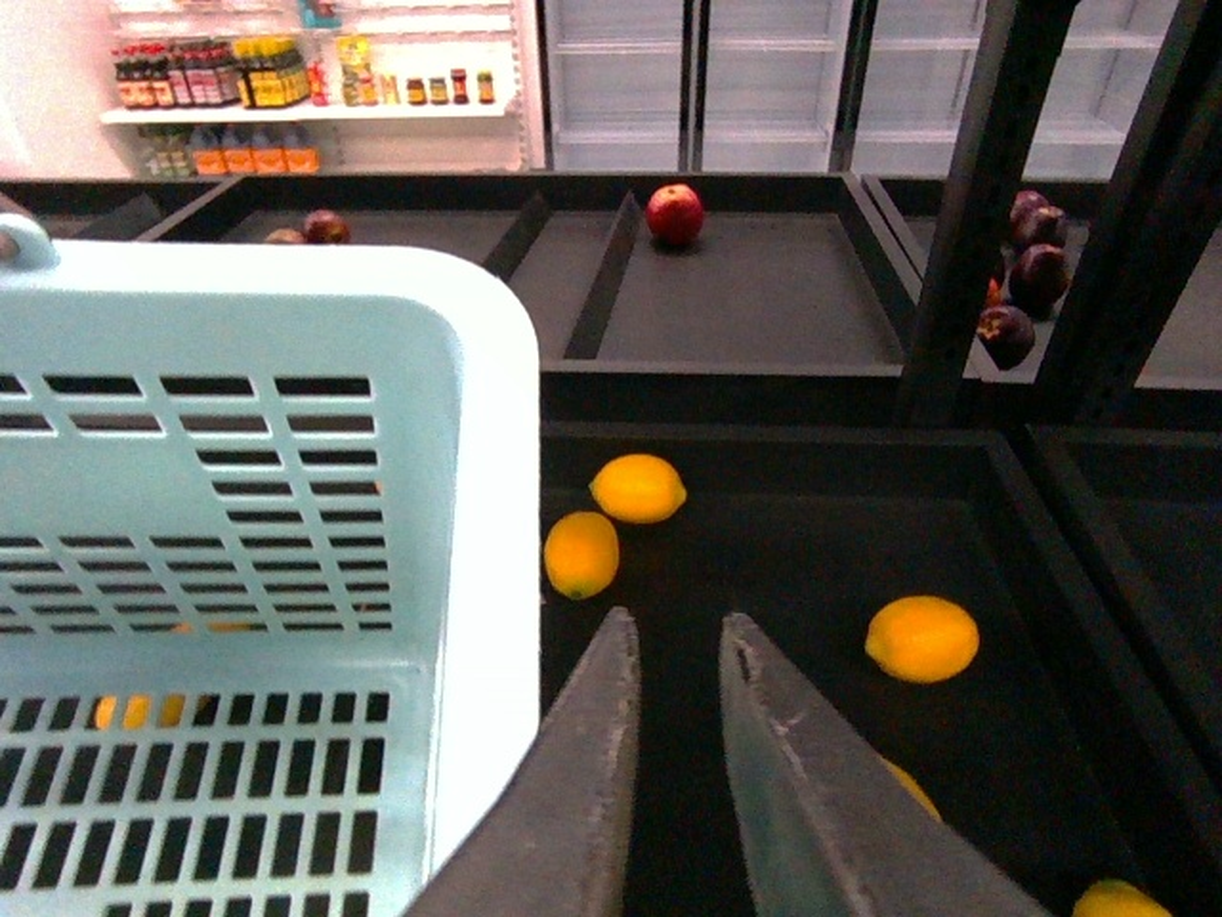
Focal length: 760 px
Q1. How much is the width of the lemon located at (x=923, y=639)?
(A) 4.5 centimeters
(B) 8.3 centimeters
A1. (B) 8.3 centimeters

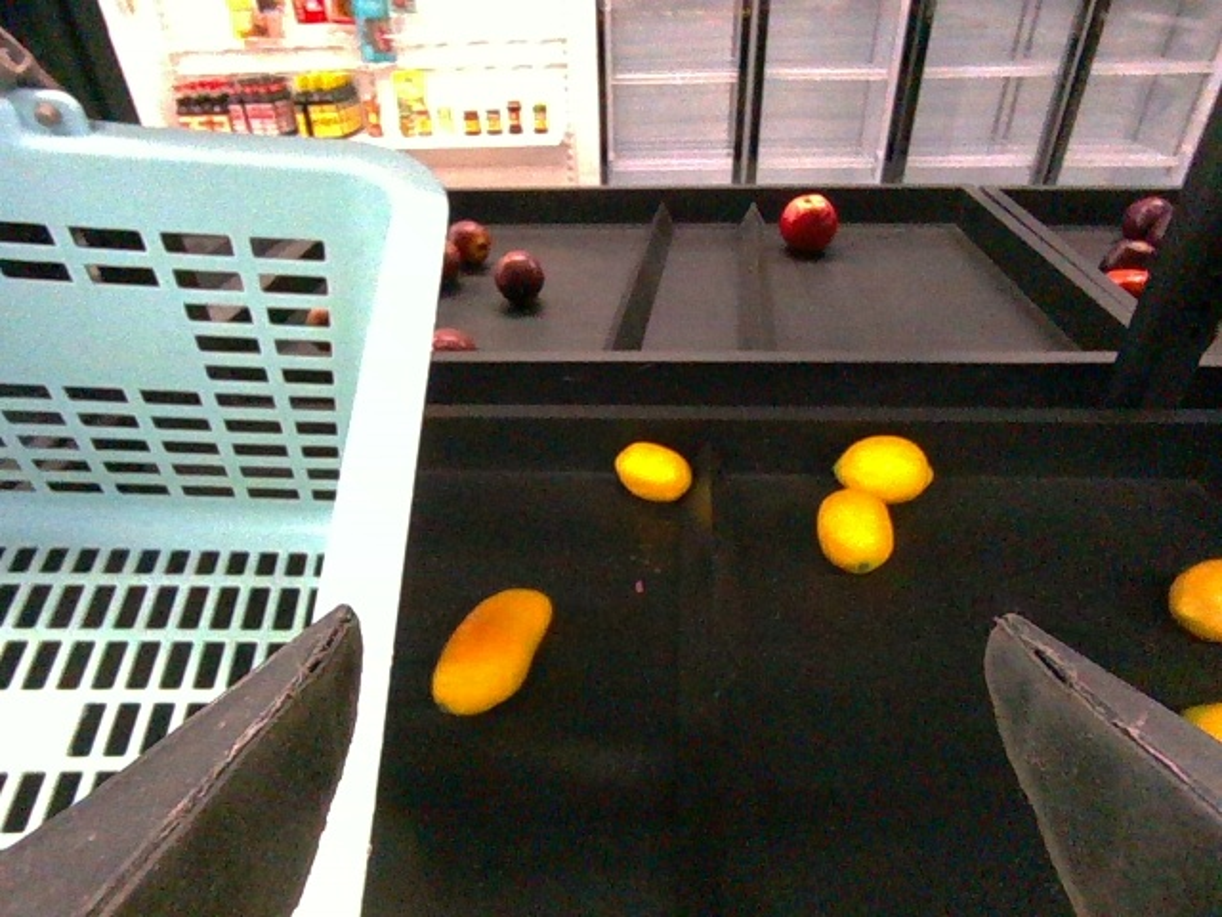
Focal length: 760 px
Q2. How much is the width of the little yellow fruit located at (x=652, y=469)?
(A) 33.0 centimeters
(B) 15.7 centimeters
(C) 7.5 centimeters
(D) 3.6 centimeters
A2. (C) 7.5 centimeters

